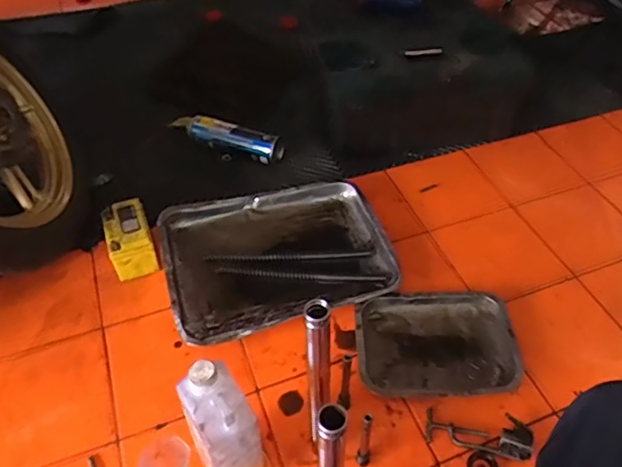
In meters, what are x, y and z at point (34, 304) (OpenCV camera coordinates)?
(-0.460, 0.118, 0.967)

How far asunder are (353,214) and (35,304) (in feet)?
1.884

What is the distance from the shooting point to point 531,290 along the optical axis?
92.9 centimetres

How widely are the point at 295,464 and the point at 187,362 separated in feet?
0.767

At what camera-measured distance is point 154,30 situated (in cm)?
166.4

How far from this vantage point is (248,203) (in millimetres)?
1078

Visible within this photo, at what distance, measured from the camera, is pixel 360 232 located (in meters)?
1.042

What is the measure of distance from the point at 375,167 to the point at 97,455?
31.13 inches

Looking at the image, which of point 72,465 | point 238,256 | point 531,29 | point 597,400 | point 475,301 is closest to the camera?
point 597,400

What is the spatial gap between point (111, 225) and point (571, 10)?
1709 mm

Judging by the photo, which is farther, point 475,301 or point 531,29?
point 531,29

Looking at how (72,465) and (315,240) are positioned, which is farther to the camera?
(315,240)

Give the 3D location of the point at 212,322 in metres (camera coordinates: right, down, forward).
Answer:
(-0.157, 0.143, 0.910)

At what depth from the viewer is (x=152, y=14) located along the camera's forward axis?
5.645 ft

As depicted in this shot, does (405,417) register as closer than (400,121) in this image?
Yes

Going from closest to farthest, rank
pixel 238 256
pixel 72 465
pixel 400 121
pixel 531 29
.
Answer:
1. pixel 72 465
2. pixel 238 256
3. pixel 400 121
4. pixel 531 29

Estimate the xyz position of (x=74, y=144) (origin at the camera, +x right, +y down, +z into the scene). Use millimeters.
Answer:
(-494, -187, 1206)

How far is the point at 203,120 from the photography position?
1.229 meters

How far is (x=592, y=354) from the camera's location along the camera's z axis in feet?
2.875

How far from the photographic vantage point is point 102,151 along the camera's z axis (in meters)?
1.228

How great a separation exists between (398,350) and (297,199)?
372 millimetres

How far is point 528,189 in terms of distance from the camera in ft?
4.361

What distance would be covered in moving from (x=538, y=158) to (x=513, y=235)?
1.081 ft
